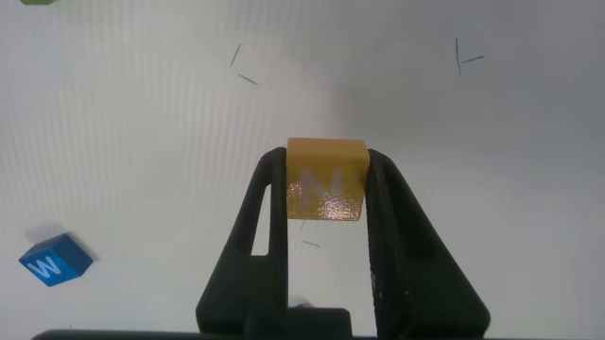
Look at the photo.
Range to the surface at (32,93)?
approx. 166 mm
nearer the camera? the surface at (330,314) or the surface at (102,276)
the surface at (330,314)
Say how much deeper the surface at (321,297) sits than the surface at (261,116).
approx. 71 mm
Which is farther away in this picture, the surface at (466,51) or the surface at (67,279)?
the surface at (67,279)
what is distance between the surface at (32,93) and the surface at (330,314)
approx. 199 mm
